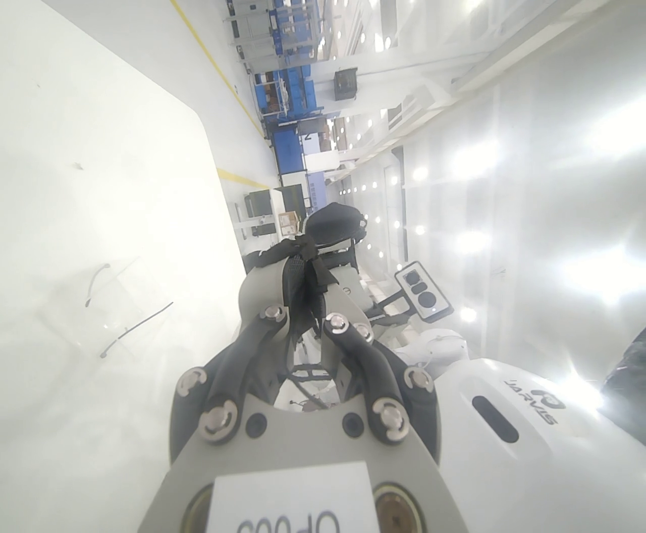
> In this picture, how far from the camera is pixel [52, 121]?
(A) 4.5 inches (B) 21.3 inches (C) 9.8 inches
(C)
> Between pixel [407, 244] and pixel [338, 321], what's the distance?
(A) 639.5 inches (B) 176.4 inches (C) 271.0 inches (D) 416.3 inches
(C)
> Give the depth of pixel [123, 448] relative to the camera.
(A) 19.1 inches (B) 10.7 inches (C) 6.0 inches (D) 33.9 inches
(B)
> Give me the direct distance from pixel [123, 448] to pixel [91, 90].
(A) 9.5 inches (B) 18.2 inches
(B)
